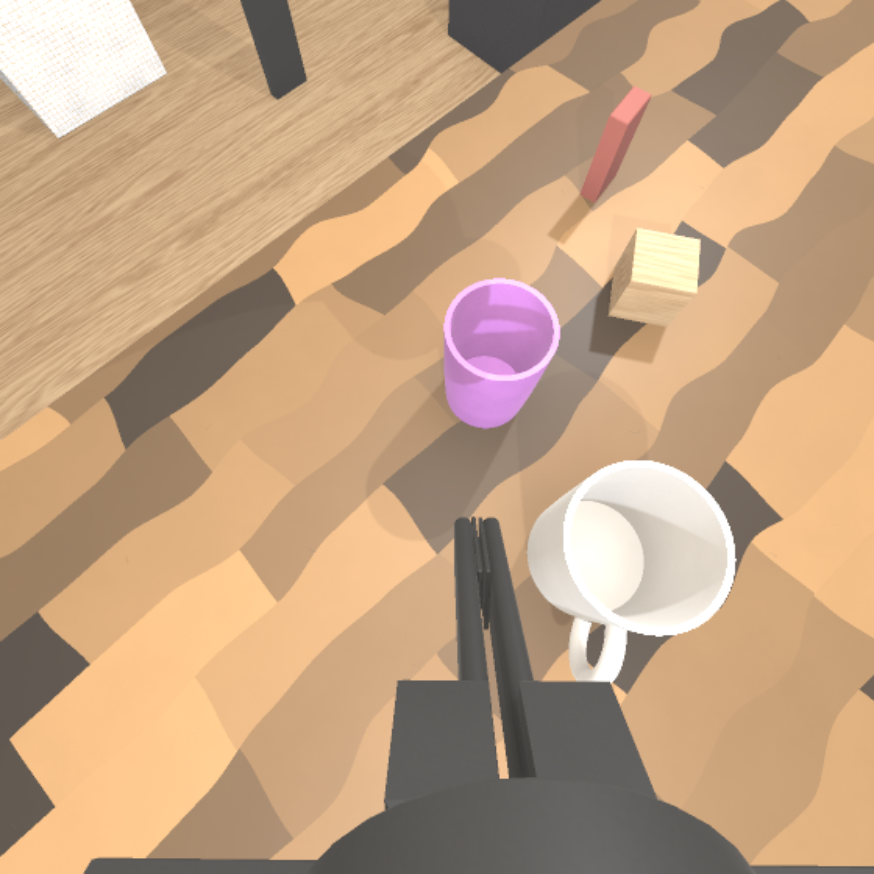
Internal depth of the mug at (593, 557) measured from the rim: 9.1 cm
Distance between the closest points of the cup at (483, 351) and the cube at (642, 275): 8.7 cm
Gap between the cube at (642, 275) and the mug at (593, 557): 14.6 cm
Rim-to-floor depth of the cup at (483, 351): 8.6 cm
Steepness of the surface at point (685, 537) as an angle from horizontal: 90 deg
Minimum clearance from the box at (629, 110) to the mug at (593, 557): 25.4 cm
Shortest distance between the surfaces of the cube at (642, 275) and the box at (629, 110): 6.5 cm
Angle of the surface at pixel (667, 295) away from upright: 1 deg
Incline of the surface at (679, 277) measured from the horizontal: 0 deg
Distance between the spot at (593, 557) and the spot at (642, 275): 19.7 cm
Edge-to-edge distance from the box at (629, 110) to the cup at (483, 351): 16.8 cm
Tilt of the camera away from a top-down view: 17 deg
